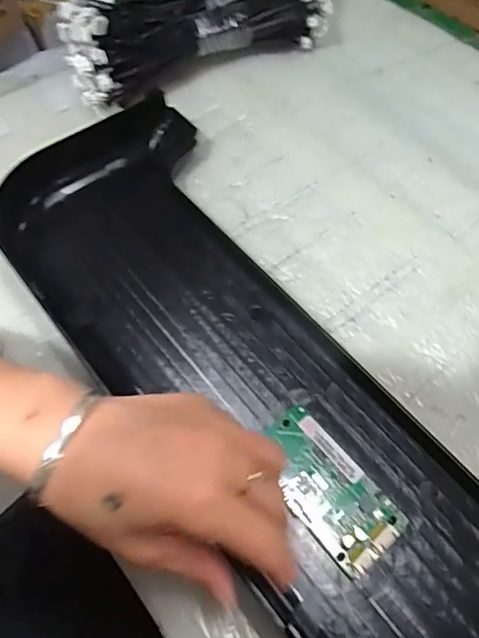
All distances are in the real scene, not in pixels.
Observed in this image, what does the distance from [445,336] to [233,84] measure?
326 millimetres

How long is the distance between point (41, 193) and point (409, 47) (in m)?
0.408

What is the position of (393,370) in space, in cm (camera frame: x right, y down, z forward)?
(10.8, 3.6, 35.5)

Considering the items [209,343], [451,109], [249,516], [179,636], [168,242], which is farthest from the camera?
[451,109]

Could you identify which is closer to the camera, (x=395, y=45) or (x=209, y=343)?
(x=209, y=343)

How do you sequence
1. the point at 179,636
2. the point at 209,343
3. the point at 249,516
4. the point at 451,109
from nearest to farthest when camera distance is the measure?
the point at 249,516
the point at 179,636
the point at 209,343
the point at 451,109

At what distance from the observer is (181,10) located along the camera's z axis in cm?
49.3

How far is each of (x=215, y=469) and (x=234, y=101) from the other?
0.391m

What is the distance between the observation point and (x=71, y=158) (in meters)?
0.417

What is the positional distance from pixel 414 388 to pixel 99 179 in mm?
304

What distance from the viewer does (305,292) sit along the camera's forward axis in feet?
1.256

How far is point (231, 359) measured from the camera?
356mm

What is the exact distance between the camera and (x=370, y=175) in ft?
1.463

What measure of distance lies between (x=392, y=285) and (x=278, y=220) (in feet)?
0.354

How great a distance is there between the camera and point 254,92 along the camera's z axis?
1.647 ft

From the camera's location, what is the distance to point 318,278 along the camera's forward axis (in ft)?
1.282

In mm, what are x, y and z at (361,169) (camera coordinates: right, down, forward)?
(110, -135, 451)

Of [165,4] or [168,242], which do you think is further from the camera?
[165,4]

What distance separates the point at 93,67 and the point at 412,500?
0.420 m

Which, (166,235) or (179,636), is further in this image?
(166,235)

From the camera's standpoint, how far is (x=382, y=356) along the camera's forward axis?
0.361 m

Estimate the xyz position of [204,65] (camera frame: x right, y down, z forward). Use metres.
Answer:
(-0.034, -0.254, 0.499)

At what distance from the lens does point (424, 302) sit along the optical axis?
382 mm
